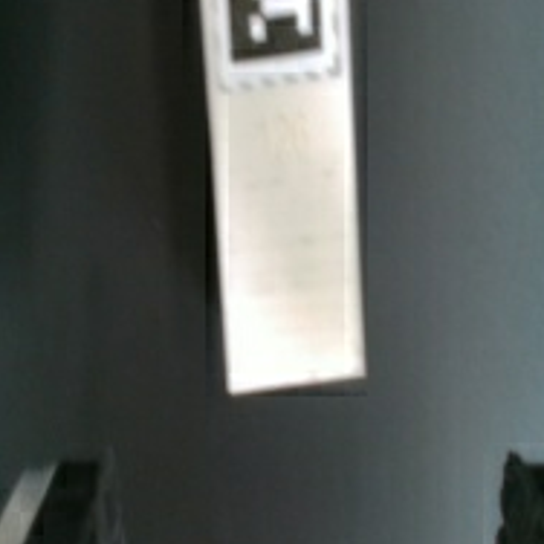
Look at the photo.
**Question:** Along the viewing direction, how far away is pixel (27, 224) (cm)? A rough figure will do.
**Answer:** 13

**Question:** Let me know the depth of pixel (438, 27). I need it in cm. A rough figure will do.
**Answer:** 13

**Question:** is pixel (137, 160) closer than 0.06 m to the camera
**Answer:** No

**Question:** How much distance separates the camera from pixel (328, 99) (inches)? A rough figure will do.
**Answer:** 4

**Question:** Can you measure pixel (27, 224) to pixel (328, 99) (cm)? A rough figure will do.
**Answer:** 9

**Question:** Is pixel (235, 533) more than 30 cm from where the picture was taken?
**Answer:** No

